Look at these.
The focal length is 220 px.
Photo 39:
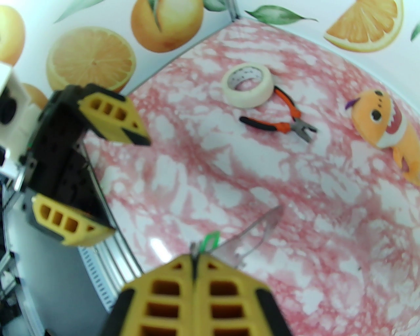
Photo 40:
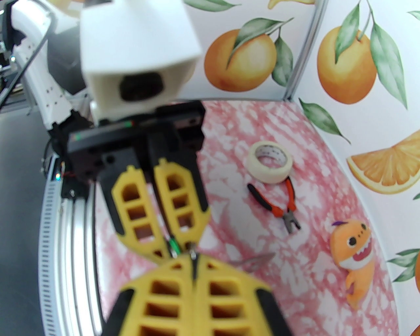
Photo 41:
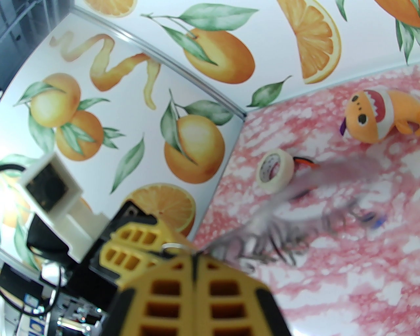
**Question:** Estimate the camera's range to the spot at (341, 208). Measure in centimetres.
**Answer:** 35.5

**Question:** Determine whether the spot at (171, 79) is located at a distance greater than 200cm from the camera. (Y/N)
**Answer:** N

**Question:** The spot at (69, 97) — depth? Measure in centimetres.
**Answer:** 67.6

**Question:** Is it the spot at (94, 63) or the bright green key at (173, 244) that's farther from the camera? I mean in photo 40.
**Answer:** bright green key at (173, 244)

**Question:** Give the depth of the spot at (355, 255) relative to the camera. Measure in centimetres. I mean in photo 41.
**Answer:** 27.7

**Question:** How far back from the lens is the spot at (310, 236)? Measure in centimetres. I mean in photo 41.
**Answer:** 39.0

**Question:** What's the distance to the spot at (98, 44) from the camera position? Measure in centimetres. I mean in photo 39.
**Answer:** 54.0

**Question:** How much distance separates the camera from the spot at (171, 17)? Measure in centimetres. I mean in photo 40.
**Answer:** 6.5

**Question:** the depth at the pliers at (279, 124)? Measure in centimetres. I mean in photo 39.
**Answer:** 39.7

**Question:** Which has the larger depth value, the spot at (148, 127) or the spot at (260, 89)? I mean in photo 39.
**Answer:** spot at (148, 127)

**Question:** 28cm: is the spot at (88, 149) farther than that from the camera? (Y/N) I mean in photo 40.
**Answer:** N

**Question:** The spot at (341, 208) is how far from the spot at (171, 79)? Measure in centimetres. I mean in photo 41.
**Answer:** 76.4

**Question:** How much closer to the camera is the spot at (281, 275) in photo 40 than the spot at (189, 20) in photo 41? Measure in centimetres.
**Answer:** 23.0

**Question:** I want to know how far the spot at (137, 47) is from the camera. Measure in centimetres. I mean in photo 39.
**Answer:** 62.3

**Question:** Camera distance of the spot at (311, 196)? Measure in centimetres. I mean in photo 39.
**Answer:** 33.3

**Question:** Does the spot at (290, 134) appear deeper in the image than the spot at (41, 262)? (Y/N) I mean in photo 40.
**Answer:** Y

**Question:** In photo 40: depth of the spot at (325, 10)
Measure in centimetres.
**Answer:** 53.0

